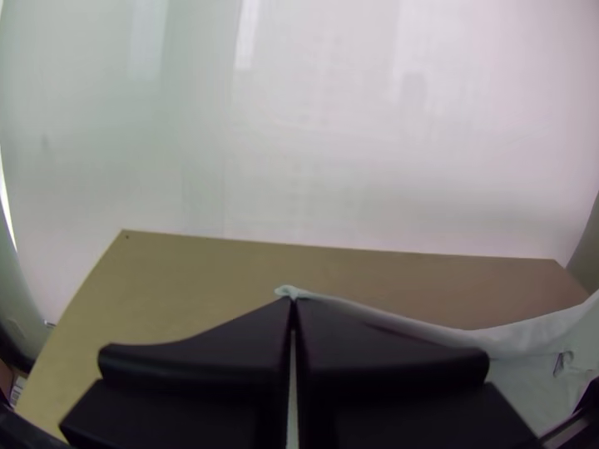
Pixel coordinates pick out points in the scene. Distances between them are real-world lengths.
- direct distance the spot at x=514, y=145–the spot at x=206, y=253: 716 mm
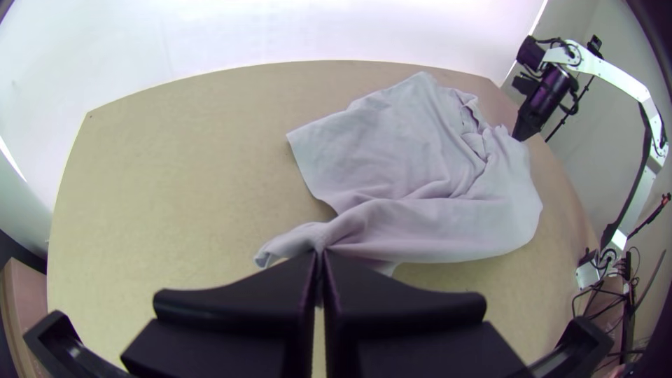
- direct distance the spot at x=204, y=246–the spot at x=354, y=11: 524 mm
